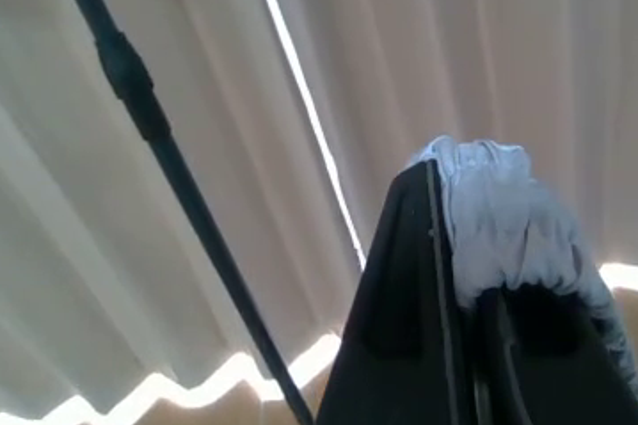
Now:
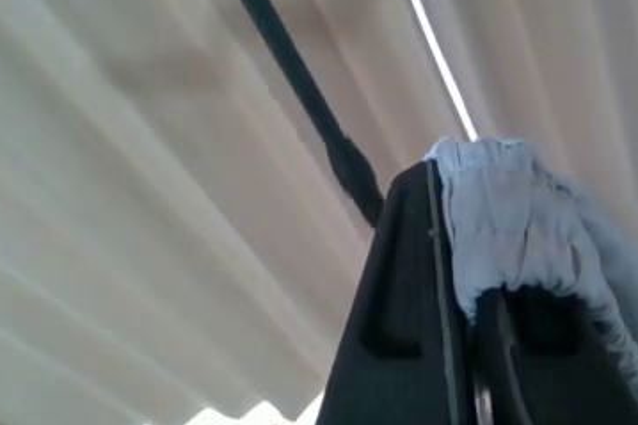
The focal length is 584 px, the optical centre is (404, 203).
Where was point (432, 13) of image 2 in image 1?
out of view
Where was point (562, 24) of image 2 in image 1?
[402, 2]
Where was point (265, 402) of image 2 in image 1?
[77, 395]
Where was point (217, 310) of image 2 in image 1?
[22, 279]
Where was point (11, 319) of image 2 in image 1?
out of view
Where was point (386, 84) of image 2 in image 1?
[224, 39]
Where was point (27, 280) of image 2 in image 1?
out of view
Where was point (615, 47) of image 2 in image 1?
[452, 34]
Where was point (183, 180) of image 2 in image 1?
out of view
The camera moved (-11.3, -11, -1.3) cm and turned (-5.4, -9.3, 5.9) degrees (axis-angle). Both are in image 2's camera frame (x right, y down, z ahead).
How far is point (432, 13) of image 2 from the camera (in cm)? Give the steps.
In image 1: out of view, so can't triangulate
Estimated depth ≈ 71.5 cm
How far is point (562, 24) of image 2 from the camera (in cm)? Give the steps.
In image 1: (402, 2)
Lens distortion: small
Without the rotation = (402, 2) rotated by (5.4, 9.3, -5.9) degrees = (474, -68)
Parallax in y = -68 − 24 = -92 px
Pixels from centre = -68 − 203 = -271 px
Depth = (focal length × move down − pixels from centre × move ahead) / parallax = (584 × (-11) − (-271) × (-1.3)) / (-92) = (-6424 − 352.3) / (-92) = -6776.3 / (-92) = 73.7 cm
